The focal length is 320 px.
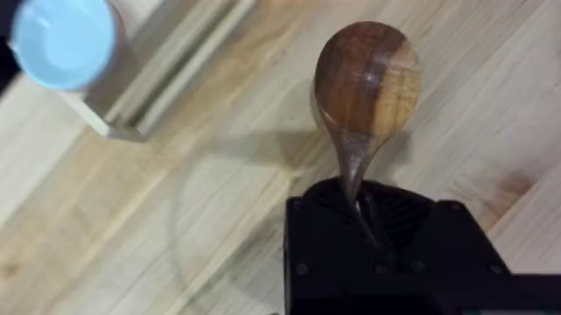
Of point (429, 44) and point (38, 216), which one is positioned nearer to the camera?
point (429, 44)

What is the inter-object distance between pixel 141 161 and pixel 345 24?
0.220 metres

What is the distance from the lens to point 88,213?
0.983ft

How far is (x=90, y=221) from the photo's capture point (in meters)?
0.299

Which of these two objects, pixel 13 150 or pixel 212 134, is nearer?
pixel 212 134

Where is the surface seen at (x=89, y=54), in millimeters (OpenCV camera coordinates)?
(-137, -77, 232)

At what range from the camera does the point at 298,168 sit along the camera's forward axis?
0.903 feet

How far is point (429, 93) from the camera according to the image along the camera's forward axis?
0.864 feet

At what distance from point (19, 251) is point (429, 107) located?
399 millimetres

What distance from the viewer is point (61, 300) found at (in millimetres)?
300

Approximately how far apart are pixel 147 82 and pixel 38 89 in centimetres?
13.8

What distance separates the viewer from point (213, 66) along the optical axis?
0.288 meters

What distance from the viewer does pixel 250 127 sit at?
28.2 cm

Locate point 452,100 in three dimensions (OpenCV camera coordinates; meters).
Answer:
(0.143, -0.050, 0.261)

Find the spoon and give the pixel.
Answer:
(366, 83)

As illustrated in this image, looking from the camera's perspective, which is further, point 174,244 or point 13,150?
point 13,150

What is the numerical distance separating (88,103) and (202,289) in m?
0.181

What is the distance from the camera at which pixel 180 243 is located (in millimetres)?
287
